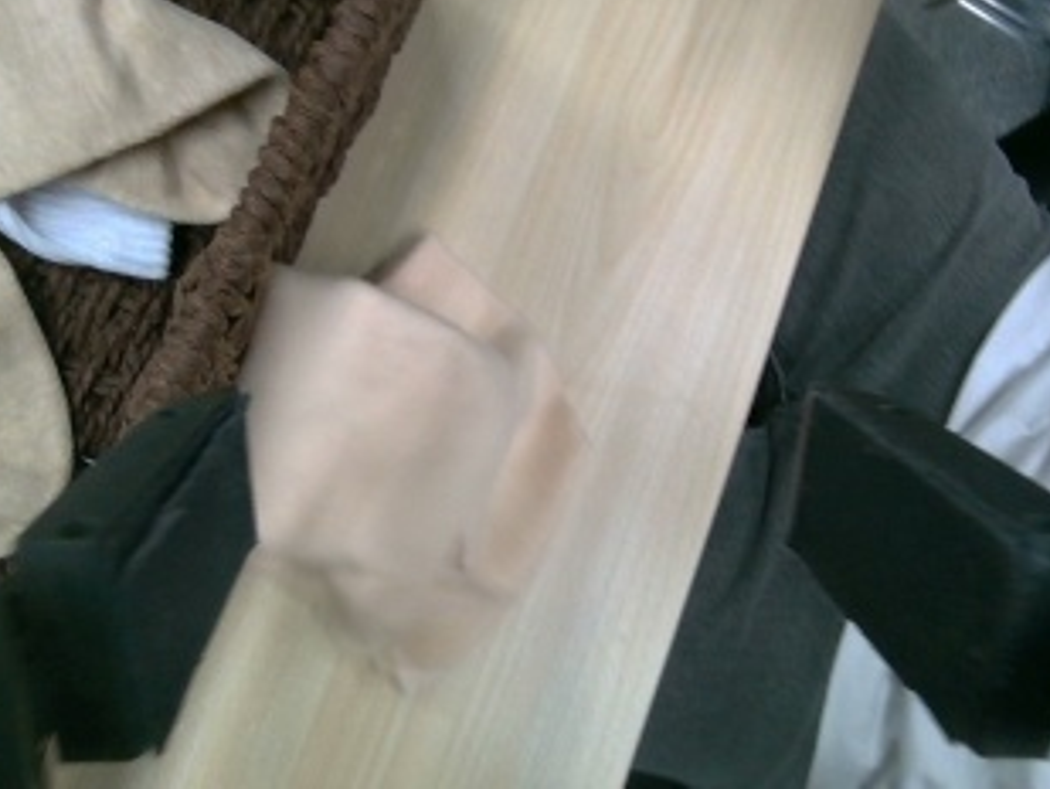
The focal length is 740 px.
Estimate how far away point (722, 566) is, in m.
0.343
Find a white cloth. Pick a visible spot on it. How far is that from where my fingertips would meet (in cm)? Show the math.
Where the fingertips would meet: at (515, 430), depth ~ 11.4 cm
White cloth: at (86, 229), depth ~ 19.9 cm
Forward = object depth - fingertip depth = 19.9 - 11.4 = 8.5 cm
Right of the fingertips ~ -10.9 cm
Down from the fingertips ~ -4.9 cm
Total distance = sqrt(forward**2 + right**2 + down**2) = sqrt(8.5**2 + (-10.9)**2 + (-4.9)**2) = 14.7 cm
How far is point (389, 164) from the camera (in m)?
0.238
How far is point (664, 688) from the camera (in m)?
0.335
